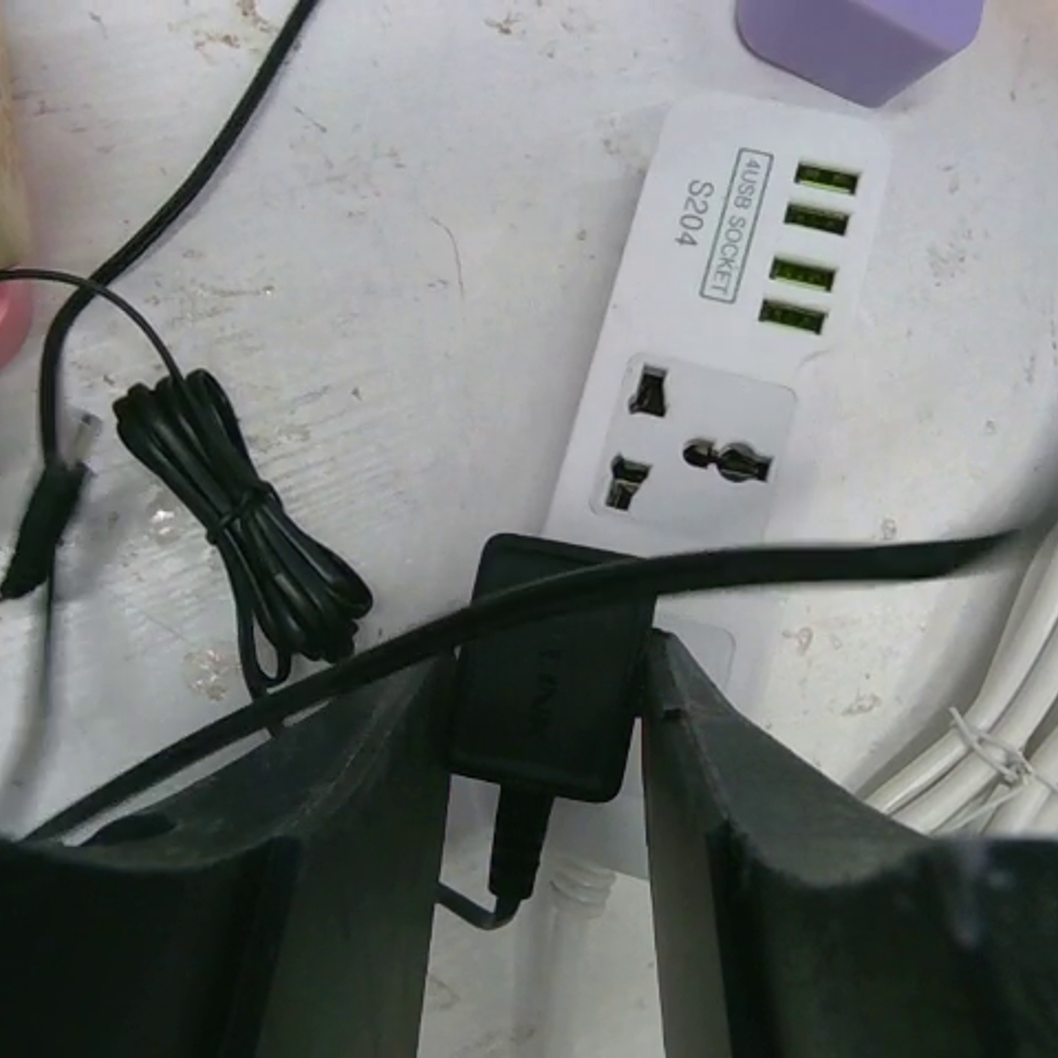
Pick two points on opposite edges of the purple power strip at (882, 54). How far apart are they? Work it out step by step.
Real size ≈ 4.7 cm
Endpoints: (757, 54), (953, 54)
Size in pixels = 953 − 757 = 196 px
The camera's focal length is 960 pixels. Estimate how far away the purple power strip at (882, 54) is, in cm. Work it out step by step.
Distance = focal length × real size ÷ size in pixels = 960 × 4.7 ÷ 196 = 23.0 cm
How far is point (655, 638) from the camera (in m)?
0.147
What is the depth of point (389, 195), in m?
0.210
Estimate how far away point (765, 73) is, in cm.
24.1
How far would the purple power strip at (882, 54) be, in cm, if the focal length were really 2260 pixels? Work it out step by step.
Distance = focal length × real size ÷ size in pixels = 2260 × 4.7 ÷ 196 = 54.2 cm
